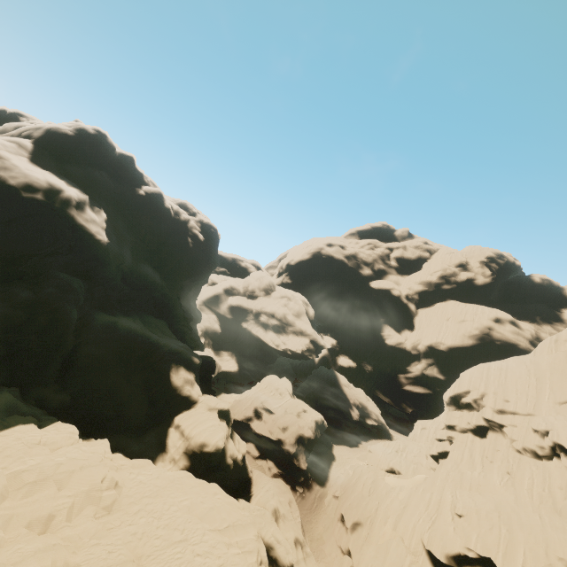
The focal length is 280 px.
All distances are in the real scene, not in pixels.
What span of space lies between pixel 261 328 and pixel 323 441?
29717 mm

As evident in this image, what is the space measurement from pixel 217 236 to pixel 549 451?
59812mm

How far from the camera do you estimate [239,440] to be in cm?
3384

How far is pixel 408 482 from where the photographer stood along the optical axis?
4000 centimetres

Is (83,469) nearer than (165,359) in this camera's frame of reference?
Yes

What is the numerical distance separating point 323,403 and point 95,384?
169ft

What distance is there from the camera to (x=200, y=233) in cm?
5491

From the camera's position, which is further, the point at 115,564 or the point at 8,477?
the point at 8,477

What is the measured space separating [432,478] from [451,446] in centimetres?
1076

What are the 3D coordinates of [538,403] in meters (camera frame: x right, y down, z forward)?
(34.28, 16.16, 38.16)

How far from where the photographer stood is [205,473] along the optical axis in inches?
1110

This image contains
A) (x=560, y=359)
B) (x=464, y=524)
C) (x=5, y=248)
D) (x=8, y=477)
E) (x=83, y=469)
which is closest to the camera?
(x=8, y=477)

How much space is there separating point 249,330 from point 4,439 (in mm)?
57636

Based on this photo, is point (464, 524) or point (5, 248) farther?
point (464, 524)

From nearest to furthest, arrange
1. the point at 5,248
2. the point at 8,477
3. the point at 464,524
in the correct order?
the point at 8,477 < the point at 5,248 < the point at 464,524

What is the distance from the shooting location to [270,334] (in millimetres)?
70125

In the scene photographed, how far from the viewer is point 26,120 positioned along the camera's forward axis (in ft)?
139

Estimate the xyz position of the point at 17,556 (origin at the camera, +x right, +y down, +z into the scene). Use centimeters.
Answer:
(-1164, 1195, 1239)

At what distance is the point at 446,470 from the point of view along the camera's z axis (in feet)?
134

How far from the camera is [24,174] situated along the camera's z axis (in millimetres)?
27500

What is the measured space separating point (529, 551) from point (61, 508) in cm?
3544

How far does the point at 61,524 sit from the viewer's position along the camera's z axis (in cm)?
1506

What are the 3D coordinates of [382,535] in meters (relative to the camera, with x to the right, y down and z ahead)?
(11.30, 28.84, 32.44)
